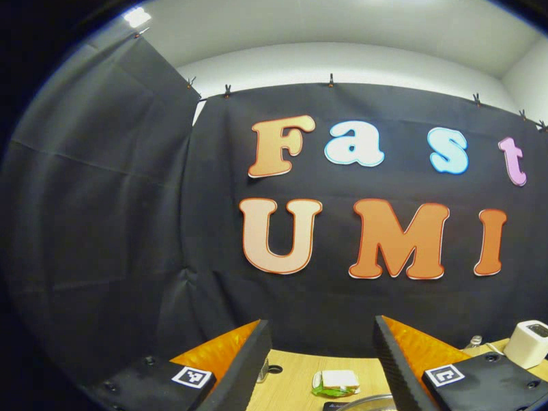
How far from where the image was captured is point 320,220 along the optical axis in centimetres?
77.0

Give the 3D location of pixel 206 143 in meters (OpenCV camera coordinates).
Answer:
(-0.336, -0.341, 0.988)

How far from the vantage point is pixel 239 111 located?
103.1cm

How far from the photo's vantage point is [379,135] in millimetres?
785

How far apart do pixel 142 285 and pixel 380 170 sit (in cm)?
96.9

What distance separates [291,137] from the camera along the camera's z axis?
89.5cm

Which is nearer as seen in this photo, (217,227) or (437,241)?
(437,241)

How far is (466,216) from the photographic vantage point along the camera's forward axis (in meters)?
0.60

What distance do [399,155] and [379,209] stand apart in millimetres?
272

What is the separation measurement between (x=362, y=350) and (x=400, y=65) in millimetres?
1804

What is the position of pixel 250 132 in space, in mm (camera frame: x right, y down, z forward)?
(-119, -383, 968)

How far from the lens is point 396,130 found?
2.519 feet

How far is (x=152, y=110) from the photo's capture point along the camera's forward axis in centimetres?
70.0

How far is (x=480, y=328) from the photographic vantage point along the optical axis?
466 millimetres

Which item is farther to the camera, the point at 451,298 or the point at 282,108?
the point at 282,108

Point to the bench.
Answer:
(282, 399)

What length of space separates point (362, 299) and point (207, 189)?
0.80 meters
